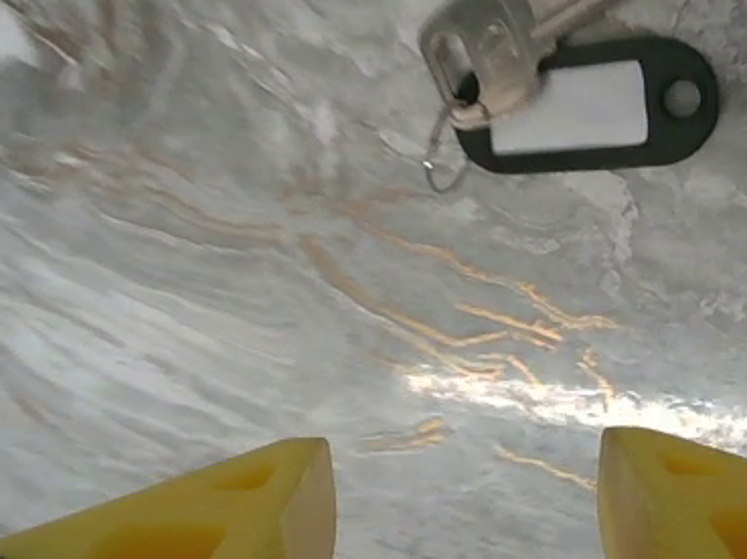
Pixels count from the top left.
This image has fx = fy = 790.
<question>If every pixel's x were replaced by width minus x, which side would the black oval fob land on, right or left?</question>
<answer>left</answer>
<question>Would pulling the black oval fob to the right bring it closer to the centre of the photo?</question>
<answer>no</answer>
